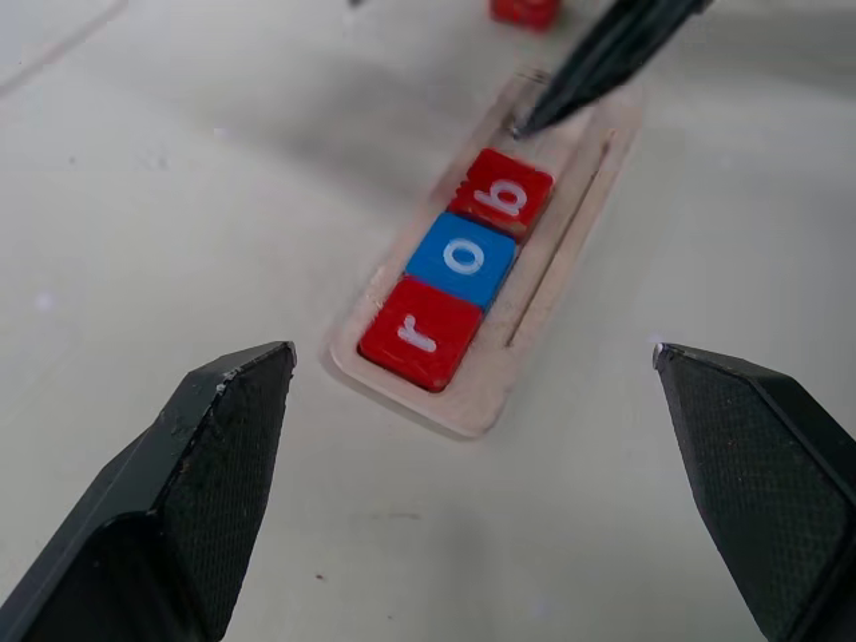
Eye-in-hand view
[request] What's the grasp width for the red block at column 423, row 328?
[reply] about 3 centimetres
